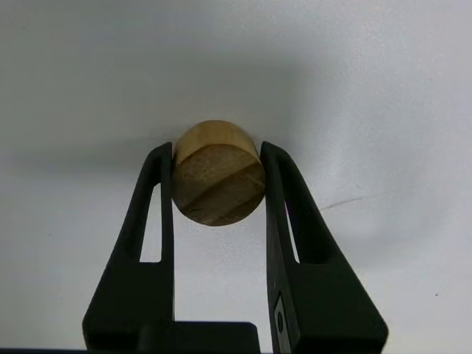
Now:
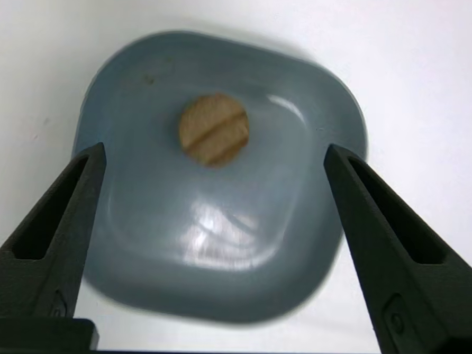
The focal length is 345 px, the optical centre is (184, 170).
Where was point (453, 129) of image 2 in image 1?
out of view
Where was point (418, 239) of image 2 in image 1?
on the gripper
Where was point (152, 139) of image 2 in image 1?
out of view
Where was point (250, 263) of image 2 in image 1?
out of view
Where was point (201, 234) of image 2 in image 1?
out of view
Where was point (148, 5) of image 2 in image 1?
out of view
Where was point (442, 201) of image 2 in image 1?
out of view
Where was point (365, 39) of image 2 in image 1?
out of view
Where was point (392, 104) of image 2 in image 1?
out of view
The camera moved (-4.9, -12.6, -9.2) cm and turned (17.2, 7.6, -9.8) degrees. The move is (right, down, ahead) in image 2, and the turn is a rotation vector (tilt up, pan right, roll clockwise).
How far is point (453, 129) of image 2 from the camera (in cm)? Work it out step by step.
Same point in image 1: out of view, so can't triangulate
Estimated depth ≈ 19.3 cm
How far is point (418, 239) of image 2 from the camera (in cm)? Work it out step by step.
Same point in image 1: it moves with the camera, so can't triangulate
Estimated depth ≈ 8.0 cm
